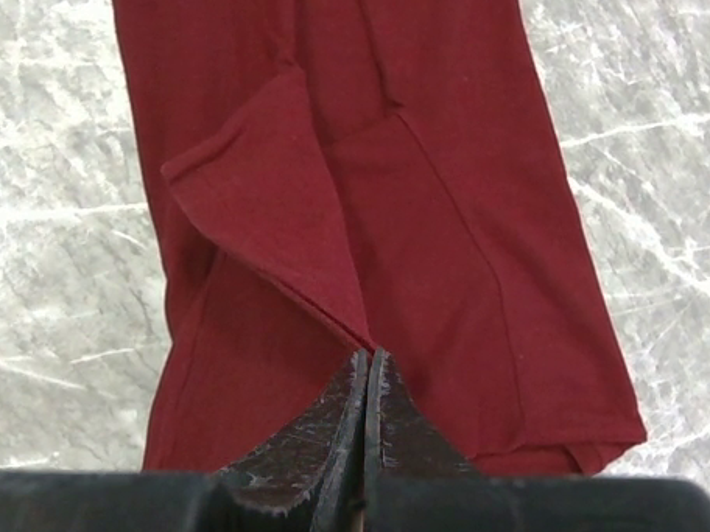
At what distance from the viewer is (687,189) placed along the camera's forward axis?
0.426 m

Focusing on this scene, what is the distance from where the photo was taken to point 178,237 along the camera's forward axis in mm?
331

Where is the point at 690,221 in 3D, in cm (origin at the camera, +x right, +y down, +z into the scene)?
(24.1, -3.2, 42.5)

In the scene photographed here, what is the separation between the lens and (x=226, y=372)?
32.5 centimetres

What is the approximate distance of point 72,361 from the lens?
12.68 inches

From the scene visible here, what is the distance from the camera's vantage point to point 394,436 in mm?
91

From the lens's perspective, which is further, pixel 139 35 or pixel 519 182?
pixel 519 182

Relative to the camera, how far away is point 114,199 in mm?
332

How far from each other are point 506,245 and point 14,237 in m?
0.274

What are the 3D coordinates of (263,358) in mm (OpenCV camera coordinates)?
(-48, 49, 327)

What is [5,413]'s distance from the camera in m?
0.313

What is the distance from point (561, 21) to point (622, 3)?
0.053 meters

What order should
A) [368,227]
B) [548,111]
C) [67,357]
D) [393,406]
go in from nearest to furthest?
1. [393,406]
2. [67,357]
3. [368,227]
4. [548,111]

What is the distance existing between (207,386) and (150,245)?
3.23 inches

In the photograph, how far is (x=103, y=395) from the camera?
324 mm

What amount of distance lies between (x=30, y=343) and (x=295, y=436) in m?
0.275

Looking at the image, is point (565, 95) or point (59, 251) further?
point (565, 95)
